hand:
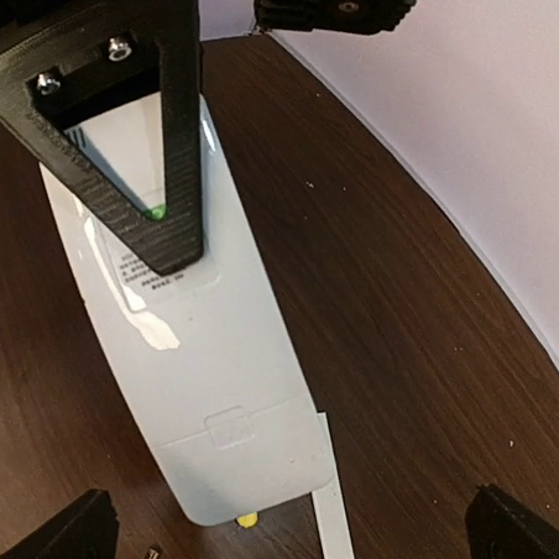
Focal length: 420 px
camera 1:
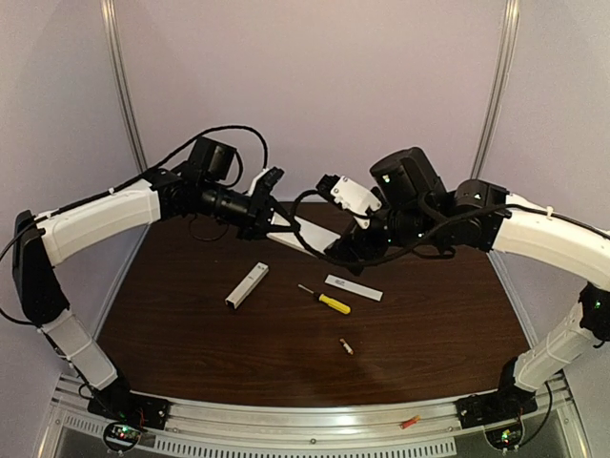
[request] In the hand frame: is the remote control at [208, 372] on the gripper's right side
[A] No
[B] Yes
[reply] A
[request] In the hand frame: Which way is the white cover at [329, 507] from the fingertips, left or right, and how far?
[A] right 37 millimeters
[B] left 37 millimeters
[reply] A
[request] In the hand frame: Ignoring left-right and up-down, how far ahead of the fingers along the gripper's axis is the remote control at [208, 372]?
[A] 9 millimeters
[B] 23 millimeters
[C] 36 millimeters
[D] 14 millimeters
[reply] C
